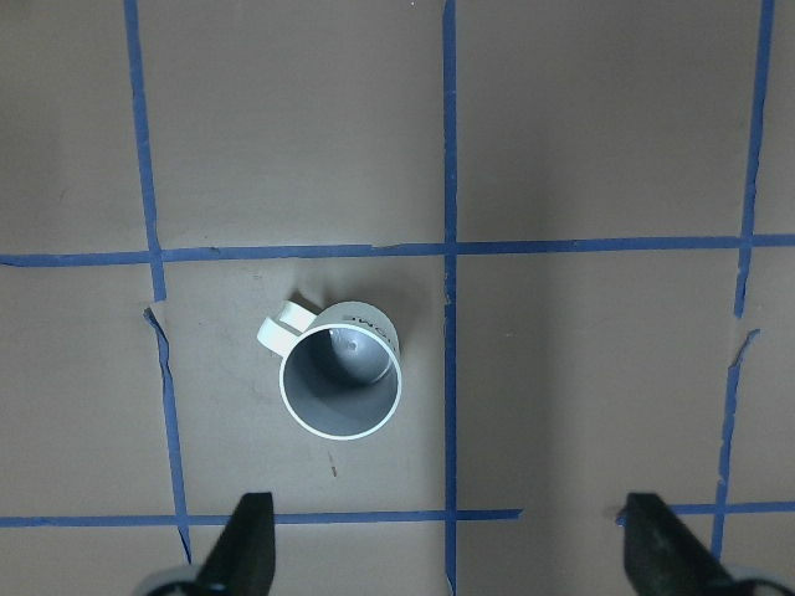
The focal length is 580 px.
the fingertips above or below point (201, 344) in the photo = below
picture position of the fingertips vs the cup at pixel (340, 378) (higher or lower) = lower
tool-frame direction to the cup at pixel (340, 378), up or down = down
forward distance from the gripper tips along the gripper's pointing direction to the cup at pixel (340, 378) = 32.2 centimetres
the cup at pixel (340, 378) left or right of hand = left
